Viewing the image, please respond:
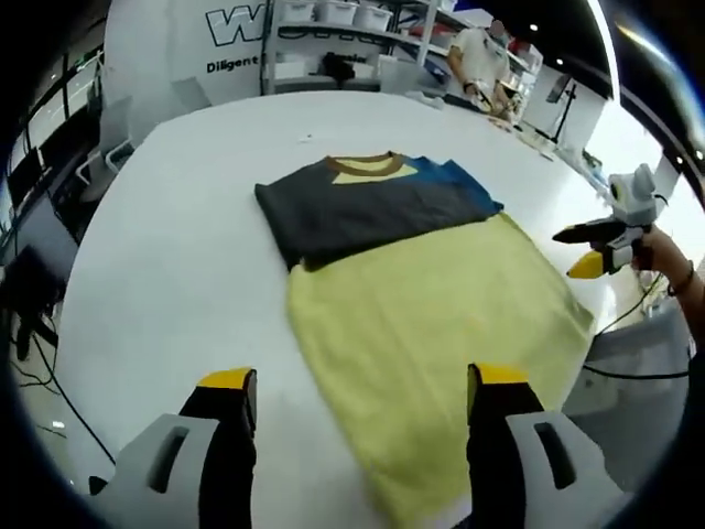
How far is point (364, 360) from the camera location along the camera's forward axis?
166 mm

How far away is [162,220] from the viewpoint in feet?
0.745

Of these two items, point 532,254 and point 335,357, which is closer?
point 335,357

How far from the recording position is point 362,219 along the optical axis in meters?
0.259

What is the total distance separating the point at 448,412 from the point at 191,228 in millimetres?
322

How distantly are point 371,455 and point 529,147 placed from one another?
142.1cm

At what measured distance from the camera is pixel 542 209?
0.392 meters

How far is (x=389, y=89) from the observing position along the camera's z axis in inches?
71.15

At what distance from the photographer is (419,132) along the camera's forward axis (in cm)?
53.0

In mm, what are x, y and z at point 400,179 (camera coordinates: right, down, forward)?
(65, -130, 336)

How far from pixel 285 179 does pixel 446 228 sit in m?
0.226

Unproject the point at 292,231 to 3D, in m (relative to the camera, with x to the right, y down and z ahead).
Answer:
(-0.067, -0.033, 0.232)

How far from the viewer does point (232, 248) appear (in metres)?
0.216

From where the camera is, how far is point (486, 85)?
1025mm

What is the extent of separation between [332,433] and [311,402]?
0.027 m

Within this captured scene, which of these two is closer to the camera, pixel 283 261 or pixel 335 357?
pixel 335 357

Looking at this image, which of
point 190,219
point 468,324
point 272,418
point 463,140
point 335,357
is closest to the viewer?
point 272,418

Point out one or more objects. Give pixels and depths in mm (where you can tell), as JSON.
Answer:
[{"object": "white sign wall", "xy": [220, 44]}, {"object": "person", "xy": [474, 61]}, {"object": "brown collar", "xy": [364, 163], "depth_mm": 354}, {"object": "white table", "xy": [176, 220], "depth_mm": 230}]
